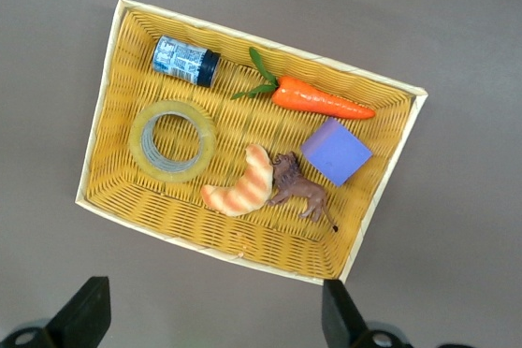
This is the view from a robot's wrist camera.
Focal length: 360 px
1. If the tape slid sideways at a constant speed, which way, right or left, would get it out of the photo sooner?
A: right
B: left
B
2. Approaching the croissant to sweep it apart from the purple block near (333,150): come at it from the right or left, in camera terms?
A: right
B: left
A
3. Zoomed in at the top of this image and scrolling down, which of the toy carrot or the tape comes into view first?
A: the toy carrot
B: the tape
A
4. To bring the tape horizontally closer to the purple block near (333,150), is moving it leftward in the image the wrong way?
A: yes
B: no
A
